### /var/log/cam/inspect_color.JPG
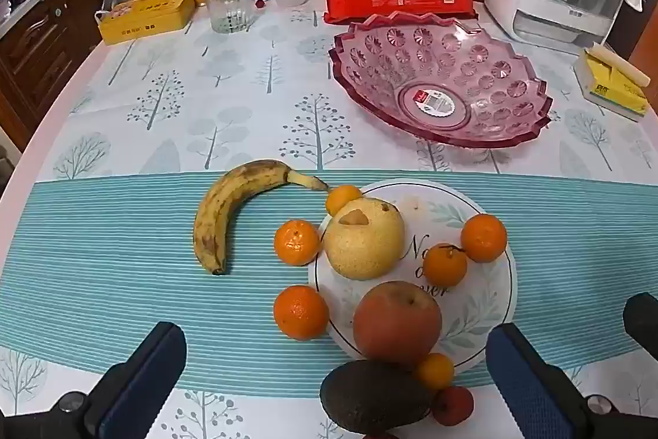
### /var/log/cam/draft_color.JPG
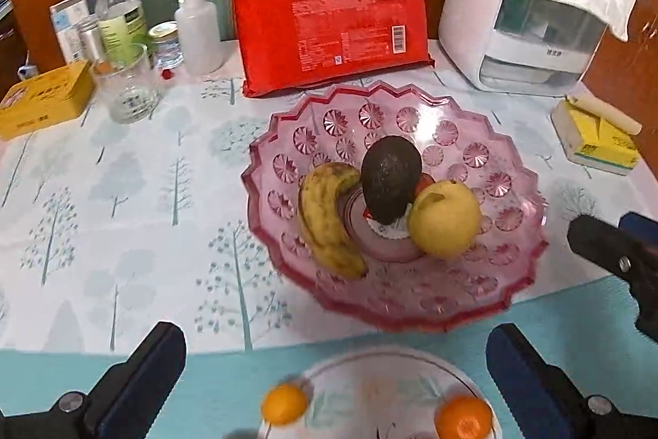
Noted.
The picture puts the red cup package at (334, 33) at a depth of 420 millimetres.
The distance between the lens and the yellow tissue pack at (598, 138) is 406 millimetres.
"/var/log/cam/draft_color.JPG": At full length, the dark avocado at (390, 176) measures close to 83 millimetres.
